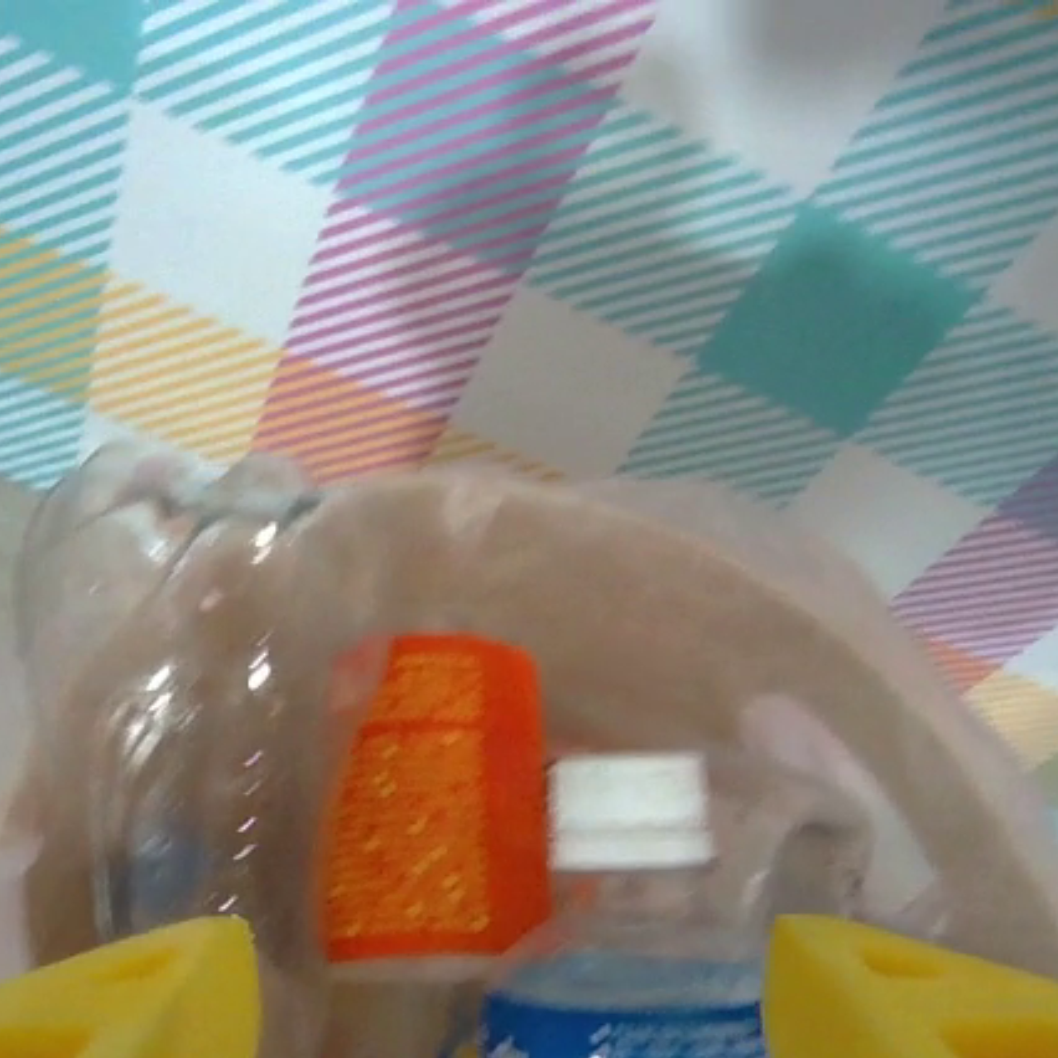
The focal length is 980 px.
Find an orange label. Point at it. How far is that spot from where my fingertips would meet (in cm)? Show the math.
Where the fingertips would meet: at (510, 968), depth ≈ 9.3 cm
Orange label: at (443, 825), depth ≈ 22.0 cm
Ahead = object depth − fingertip depth = 22.0 − 9.3 = 12.7 cm
Right of the fingertips ≈ -1.4 cm
Down from the fingertips ≈ 1.6 cm
Distance = √(ahead² + right² + down²) = √(12.7² + (-1.4)² + 1.6²) = 12.9 cm
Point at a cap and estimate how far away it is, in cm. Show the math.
Location: (624, 808)
Opposite edges: (552, 815), (709, 808)
Apparent size = √((709 − 552)² + (815 − 808)²) = 157 px
True size ≈ 3.0 cm
Depth = focal length × true size / apparent size = 980 × 3.0 / 157 = 18.7 cm
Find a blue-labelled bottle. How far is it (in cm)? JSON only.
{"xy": [624, 1041], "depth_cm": 16.0}
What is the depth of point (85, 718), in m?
0.169
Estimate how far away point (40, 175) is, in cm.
42.5
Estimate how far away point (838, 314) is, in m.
0.422
